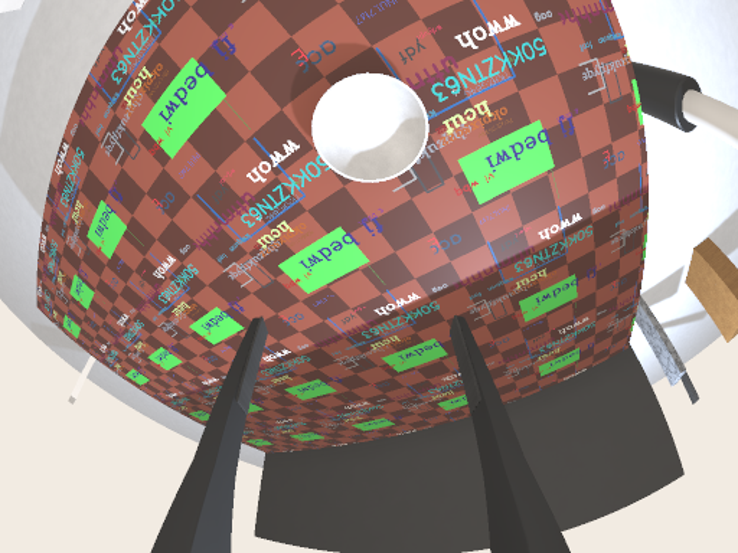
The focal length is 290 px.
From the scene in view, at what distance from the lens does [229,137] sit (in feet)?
0.94

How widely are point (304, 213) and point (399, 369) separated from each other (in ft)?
1.28

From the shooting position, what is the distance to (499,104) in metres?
0.26

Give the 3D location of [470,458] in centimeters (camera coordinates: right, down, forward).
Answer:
(29.3, 52.5, 69.9)

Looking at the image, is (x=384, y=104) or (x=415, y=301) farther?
(x=415, y=301)

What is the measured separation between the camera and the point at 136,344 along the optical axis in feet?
1.91

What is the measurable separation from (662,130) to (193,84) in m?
1.58

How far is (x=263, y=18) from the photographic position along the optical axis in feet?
0.65

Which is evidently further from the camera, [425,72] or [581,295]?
[581,295]

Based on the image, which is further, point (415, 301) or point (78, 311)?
point (78, 311)

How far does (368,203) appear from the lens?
1.140ft

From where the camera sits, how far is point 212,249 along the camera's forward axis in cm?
39.1

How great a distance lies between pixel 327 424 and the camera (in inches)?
32.21

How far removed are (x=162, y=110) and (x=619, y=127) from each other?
578 millimetres

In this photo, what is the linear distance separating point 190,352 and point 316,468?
0.71 metres

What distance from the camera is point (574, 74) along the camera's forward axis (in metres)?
0.22

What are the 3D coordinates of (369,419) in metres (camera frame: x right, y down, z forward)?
(0.002, 0.418, 0.786)

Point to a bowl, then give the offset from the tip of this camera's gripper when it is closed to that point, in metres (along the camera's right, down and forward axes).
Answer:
(369,127), offset (0.005, -0.175, 0.177)
